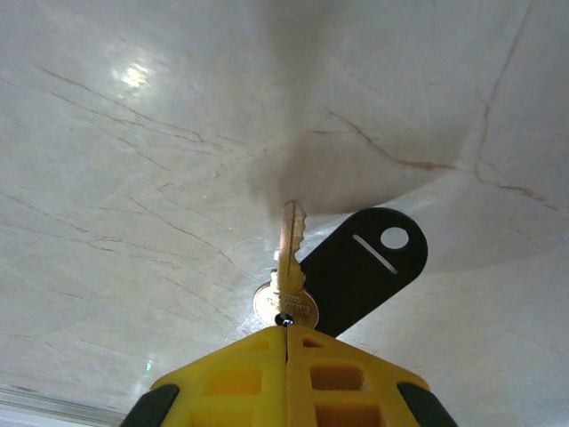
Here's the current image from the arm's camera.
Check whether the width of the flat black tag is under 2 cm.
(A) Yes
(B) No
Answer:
(B) No
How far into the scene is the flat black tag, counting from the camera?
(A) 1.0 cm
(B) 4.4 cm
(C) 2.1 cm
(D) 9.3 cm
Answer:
(D) 9.3 cm
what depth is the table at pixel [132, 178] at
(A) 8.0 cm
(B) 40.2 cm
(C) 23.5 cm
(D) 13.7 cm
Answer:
(A) 8.0 cm
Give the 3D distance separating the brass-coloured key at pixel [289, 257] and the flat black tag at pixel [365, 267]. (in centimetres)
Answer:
2.1 cm
